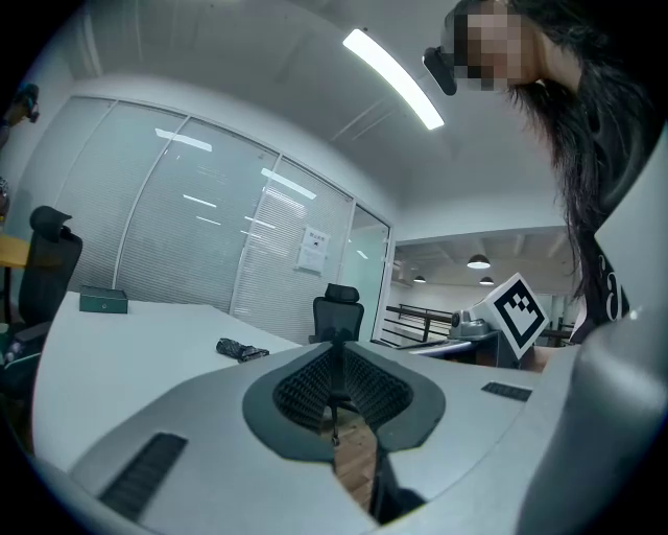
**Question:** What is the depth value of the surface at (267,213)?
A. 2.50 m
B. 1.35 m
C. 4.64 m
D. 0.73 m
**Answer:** B.

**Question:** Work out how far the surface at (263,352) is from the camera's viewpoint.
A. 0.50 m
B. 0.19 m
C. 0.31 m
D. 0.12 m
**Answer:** A.

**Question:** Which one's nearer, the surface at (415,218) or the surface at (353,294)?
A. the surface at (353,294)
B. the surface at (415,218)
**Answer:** A.

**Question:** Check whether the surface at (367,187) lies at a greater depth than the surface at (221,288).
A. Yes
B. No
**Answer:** A.

